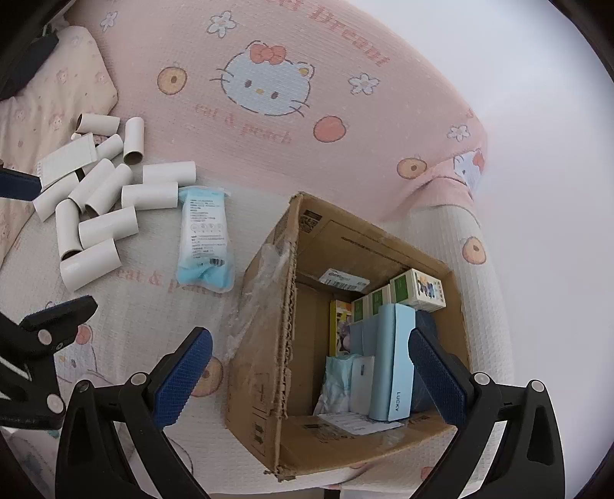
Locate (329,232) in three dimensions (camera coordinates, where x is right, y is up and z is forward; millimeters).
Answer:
(23, 28, 261)

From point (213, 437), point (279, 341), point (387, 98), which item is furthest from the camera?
point (387, 98)

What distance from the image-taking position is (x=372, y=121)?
39.9cm

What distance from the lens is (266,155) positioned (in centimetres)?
46.5

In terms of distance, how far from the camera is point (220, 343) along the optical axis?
31.3 cm

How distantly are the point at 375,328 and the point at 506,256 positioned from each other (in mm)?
347

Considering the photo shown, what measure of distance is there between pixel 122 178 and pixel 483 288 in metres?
0.66

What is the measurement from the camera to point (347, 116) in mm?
395

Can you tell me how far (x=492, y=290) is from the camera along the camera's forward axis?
32.4 centimetres

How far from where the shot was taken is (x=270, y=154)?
1.519 feet

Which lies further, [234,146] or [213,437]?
[234,146]

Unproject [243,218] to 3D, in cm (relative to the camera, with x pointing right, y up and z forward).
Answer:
(-12.5, 7.8, 43.9)

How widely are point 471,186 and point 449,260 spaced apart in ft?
0.73

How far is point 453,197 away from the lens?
40.0 cm

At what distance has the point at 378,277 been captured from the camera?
0.33 metres

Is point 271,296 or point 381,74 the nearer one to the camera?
point 271,296

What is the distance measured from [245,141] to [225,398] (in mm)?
469

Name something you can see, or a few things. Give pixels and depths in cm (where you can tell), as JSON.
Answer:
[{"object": "pale patterned pillow", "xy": [58, 88]}, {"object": "light-blue case", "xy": [395, 365]}, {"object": "padded pink bumper", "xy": [345, 161], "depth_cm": 47.5}, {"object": "lined notepad", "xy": [67, 159]}, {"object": "open cardboard box", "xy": [265, 346], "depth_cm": 17.4}]
